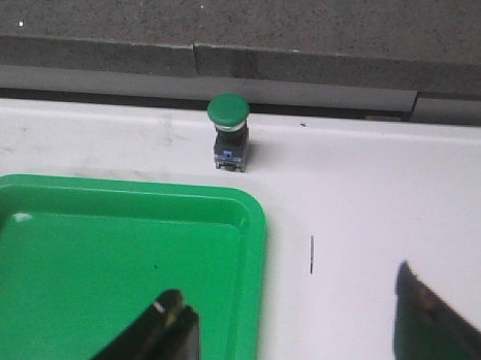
Query: Give a pixel on the green tray, and its distance along the optical axis in centimeters.
Result: x=81, y=259, 44.8 cm
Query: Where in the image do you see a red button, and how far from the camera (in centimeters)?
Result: Not found.
Query: gripper to the green button at x=229, y=131: go left or go right?
Result: left
